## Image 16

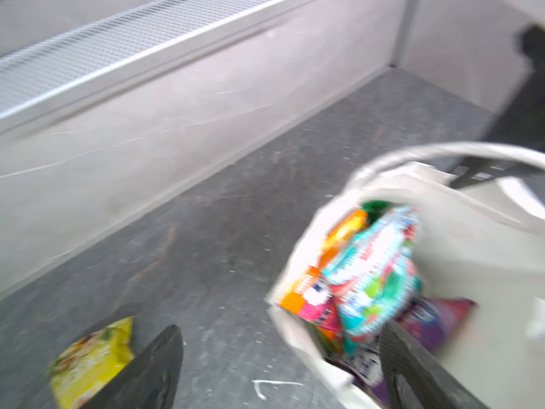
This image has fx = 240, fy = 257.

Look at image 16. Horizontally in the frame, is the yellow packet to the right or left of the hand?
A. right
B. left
B
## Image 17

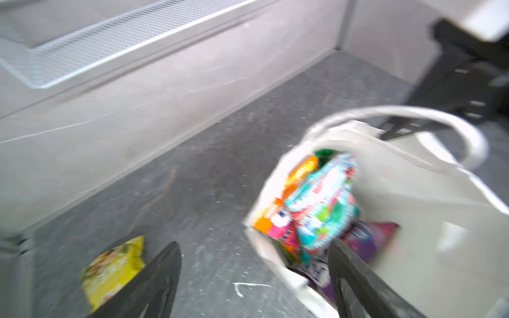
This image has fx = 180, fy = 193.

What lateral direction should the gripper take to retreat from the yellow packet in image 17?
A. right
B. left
A
